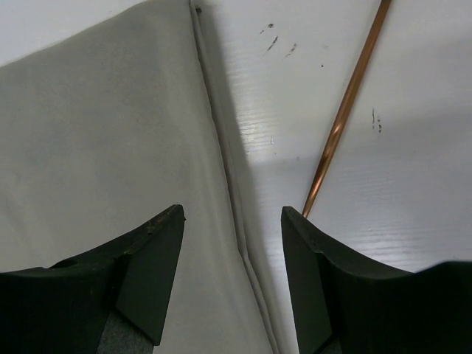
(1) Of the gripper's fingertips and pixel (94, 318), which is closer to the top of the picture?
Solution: The gripper's fingertips are nearer the top of the picture than pixel (94, 318).
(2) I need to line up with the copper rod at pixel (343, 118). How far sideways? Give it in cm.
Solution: Probably 7.3 centimetres to the right.
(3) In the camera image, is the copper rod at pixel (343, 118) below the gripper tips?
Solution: No.
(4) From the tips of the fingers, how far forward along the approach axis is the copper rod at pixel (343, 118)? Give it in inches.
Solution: 2.9 inches more.
